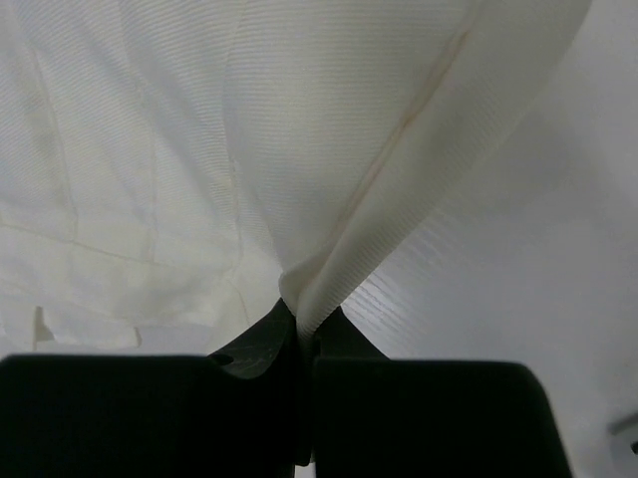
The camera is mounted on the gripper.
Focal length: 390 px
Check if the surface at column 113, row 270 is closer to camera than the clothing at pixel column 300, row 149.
No
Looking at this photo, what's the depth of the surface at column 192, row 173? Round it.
Somewhere near 16 centimetres.
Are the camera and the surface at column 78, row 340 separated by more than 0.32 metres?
No
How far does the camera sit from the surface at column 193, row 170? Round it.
Close to 16 centimetres.
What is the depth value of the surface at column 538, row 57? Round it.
Close to 14 centimetres.
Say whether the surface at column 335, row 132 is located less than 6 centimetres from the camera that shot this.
No
